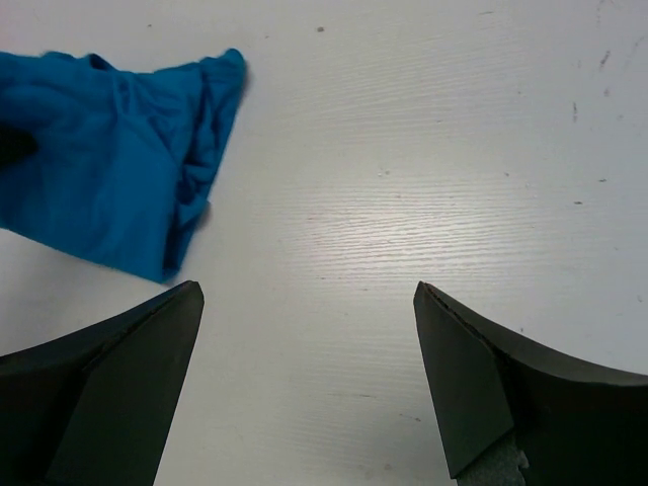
Give the depth of the spot at x=261, y=281 relative to the camera.
Answer: 34.5 cm.
Tell me the distance between the camera and the spot at x=272, y=293.
Answer: 34.0 cm.
Find the distance between the spot at x=250, y=356 and the camera.
Answer: 33.7 cm.
Estimate the real-world distance between the spot at x=272, y=293 and the spot at x=48, y=71.
Answer: 28.1 cm.
Judging by depth only, is the spot at x=292, y=293 nearer to the viewer than the spot at x=23, y=388?
Answer: Nope.
